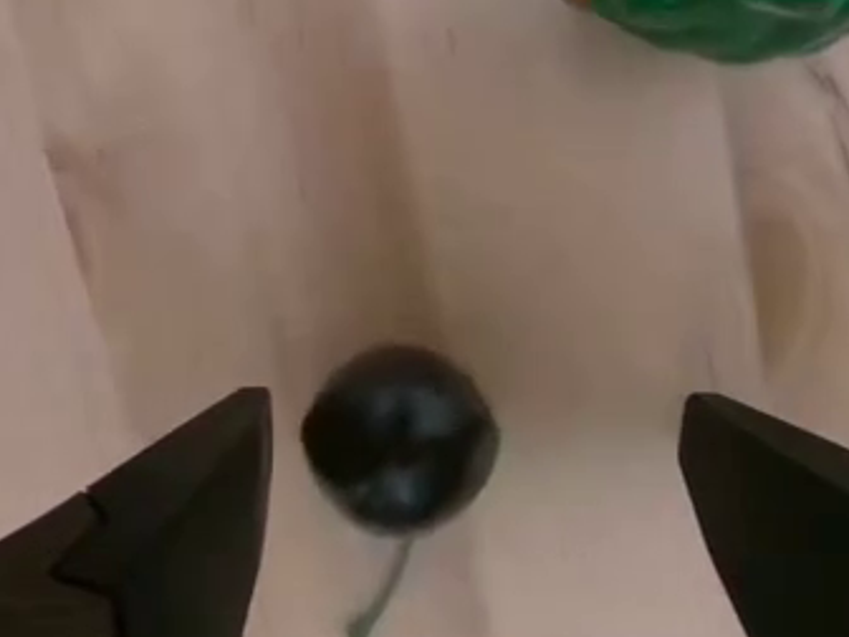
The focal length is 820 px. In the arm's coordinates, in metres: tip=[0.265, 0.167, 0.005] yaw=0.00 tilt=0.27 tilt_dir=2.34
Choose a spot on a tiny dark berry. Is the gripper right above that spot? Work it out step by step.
Tiny dark berry: pixel (400, 436)
Spot straight below the gripper: (465, 424)
Error right in the picture ≈ -0.008 m
Error up in the picture ≈ 0.001 m
Picture right, in the arm's axes = (cos(yaw), sin(yaw)) = (cos(0.00), sin(0.00)) = (1.000, 0.000)
Picture up, in the arm's axes = (-sin(yaw), cos(yaw)) = (0.000, 1.000)
Move = error right · picture right + error up · picture up = -0.008 · (1.000, 0.000) + 0.001 · (0.000, 1.000) = (-0.008, 0.001) m
Target = tip + move = (0.265, 0.167) + (-0.008, 0.001) = (0.257, 0.168) m
Distance to move = √((-0.008)² + 0.001²) = 0.008 m
Lined up (within 0.02 m)? 0.008 < 0.02, so yes
